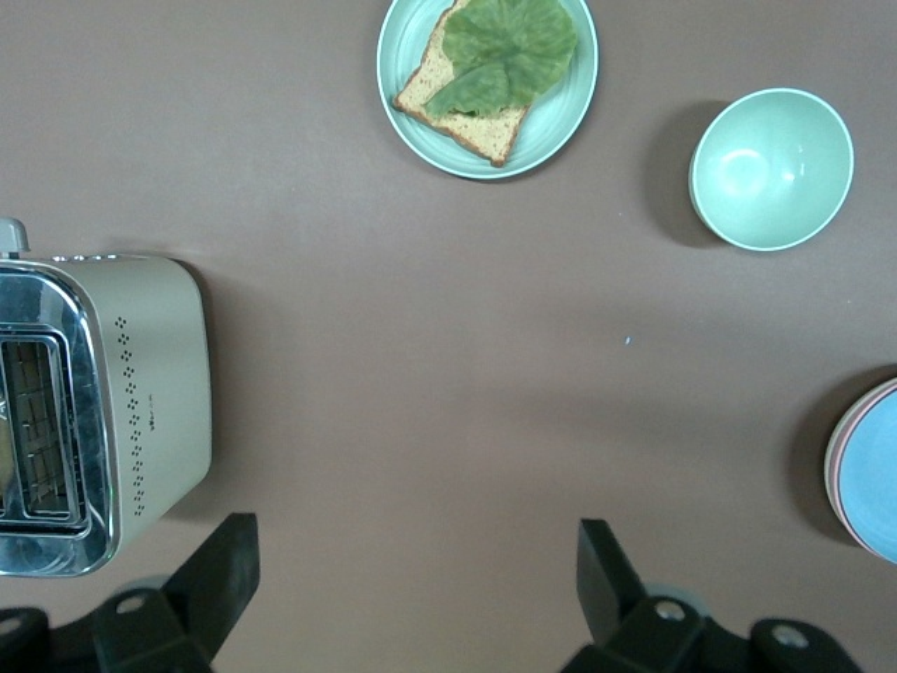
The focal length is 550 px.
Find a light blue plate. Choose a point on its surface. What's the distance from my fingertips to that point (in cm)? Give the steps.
Where the fingertips would meet: at (418, 548), depth ≈ 16.4 cm
Light blue plate: at (866, 477), depth ≈ 52.5 cm
Forward = object depth − fingertip depth = 52.5 − 16.4 = 36.1 cm
Right of the fingertips ≈ 41.4 cm
Down from the fingertips ≈ 6.9 cm
Straight-line distance = √(forward² + right² + down²) = √(36.1² + 41.4² + 6.9²) = 55.4 cm
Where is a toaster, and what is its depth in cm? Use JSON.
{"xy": [104, 354], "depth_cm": 40.1}
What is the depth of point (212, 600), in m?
0.124
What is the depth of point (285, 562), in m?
0.612
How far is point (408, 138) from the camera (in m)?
0.505
